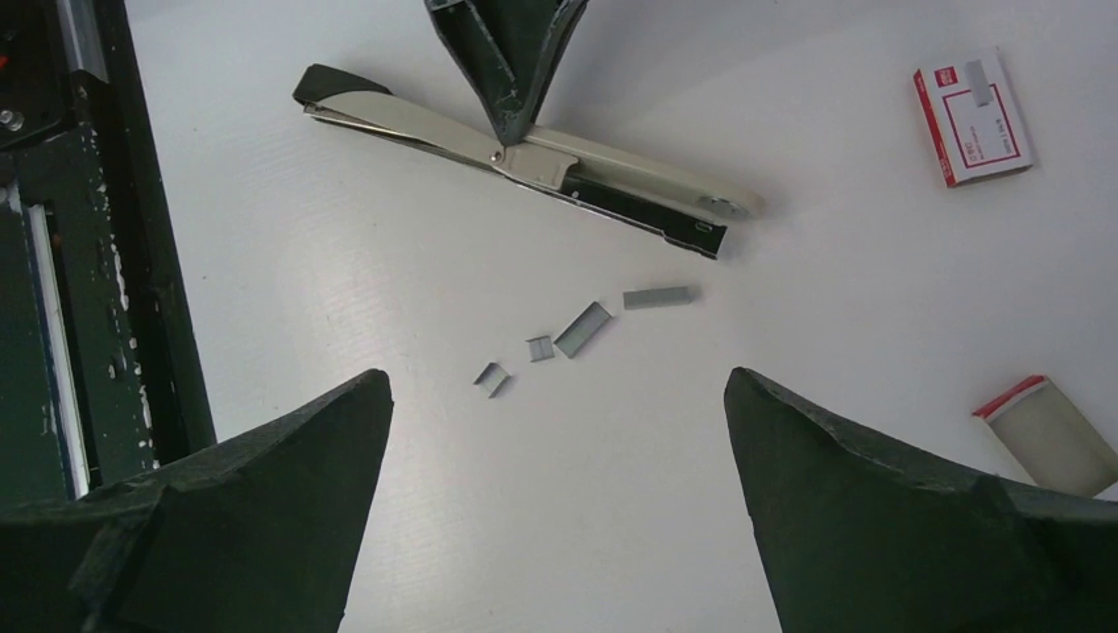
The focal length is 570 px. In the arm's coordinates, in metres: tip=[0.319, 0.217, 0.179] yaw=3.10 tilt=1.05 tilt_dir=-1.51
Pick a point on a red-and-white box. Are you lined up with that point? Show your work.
Red-and-white box: at (972, 112)
Spot straight below the gripper: (610, 391)
Error right in the image ≈ 0.194 m
Error up in the image ≈ 0.144 m
Image right, in the arm's axes = (cos(yaw), sin(yaw)) = (cos(3.10), sin(3.10)) = (-0.999, 0.042)
Image up, in the arm's axes = (-sin(yaw), cos(yaw)) = (-0.042, -0.999)
Move = error right × image right + error up × image up = 0.194 × (-0.999, 0.042) + 0.144 × (-0.042, -0.999) = (-0.200, -0.136) m
New position = tip + move = (0.319, 0.217) + (-0.200, -0.136) = (0.119, 0.081) m
Length of the move = √((-0.200)² + (-0.136)²) = 0.242 m
Lined up (within 0.02 m)? 0.242 ≥ 0.02, so no
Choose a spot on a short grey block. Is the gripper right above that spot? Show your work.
Short grey block: at (658, 297)
Spot straight below the gripper: (610, 391)
Error right in the image ≈ 0.027 m
Error up in the image ≈ 0.052 m
Image right, in the arm's axes = (cos(yaw), sin(yaw)) = (cos(3.10), sin(3.10)) = (-0.999, 0.042)
Image up, in the arm's axes = (-sin(yaw), cos(yaw)) = (-0.042, -0.999)
Move = error right × image right + error up × image up = 0.027 × (-0.999, 0.042) + 0.052 × (-0.042, -0.999) = (-0.029, -0.051) m
New position = tip + move = (0.319, 0.217) + (-0.029, -0.051) = (0.290, 0.166) m
Length of the move = √((-0.029)² + (-0.051)²) = 0.059 m
Lined up (within 0.02 m)? 0.059 ≥ 0.02, so no
